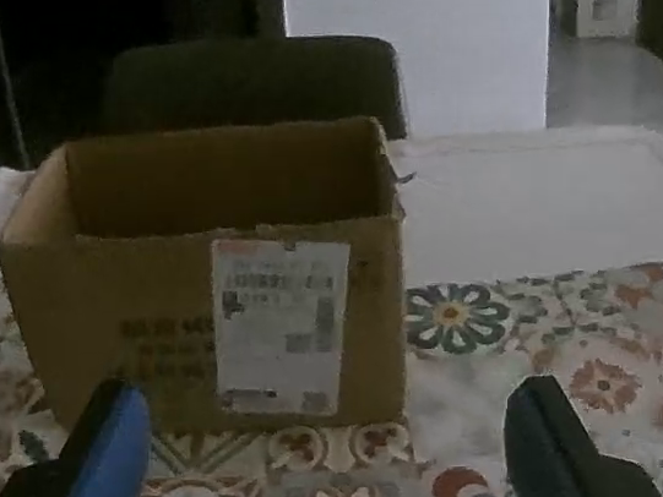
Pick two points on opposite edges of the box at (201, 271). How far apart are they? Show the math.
True span ≈ 20.8 cm
Opposite edges: (192, 131), (212, 429)
Span in pixels = sqrt((212 - 192)^2 + (429 - 131)^2) = 299 px
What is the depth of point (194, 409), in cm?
46.1
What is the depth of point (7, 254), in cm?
40.5
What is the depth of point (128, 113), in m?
0.898
